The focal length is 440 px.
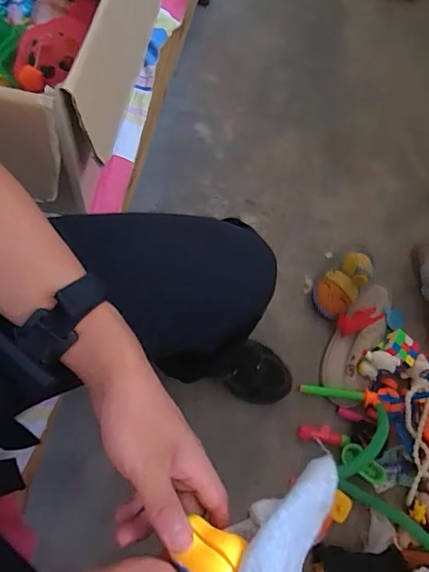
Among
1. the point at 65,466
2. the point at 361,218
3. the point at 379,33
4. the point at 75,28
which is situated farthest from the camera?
the point at 379,33

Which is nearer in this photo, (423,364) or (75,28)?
(75,28)

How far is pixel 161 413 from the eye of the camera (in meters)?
0.334

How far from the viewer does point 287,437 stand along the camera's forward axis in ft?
2.816

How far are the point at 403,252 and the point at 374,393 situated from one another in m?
0.309

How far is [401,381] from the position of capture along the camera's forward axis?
855 mm

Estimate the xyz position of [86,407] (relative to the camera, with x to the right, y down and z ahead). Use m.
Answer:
(-0.227, 0.213, 0.862)

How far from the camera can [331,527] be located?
2.585 feet

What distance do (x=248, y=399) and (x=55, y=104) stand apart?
630 mm

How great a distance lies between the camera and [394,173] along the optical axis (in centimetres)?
100.9

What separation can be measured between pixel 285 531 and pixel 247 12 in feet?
4.044

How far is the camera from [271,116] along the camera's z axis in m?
1.069

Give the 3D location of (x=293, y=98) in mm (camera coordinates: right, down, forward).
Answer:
(210, -496, 1093)

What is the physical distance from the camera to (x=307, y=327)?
910 millimetres

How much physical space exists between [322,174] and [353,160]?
0.088 meters

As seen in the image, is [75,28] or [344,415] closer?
[75,28]

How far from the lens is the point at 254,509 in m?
0.345

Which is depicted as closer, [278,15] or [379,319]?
[379,319]

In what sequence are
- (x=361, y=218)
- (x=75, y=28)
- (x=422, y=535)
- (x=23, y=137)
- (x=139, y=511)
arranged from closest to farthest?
(x=139, y=511), (x=23, y=137), (x=75, y=28), (x=422, y=535), (x=361, y=218)

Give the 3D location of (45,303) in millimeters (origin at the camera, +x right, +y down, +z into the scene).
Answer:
(-120, 10, 336)

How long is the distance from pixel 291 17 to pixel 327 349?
88.5 centimetres

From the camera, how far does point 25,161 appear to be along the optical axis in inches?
16.70

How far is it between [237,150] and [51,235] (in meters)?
0.755
